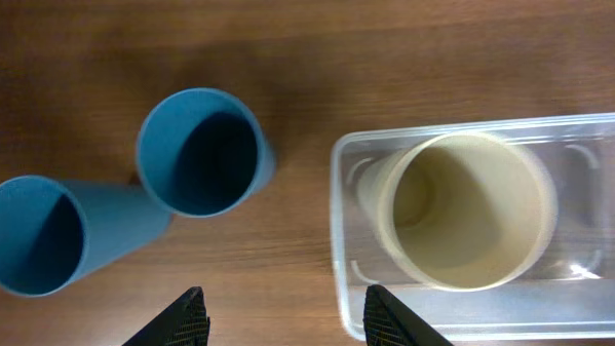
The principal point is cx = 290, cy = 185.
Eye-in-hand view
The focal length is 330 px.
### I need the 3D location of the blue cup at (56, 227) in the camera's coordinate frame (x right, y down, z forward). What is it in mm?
(-224, 40, 318)

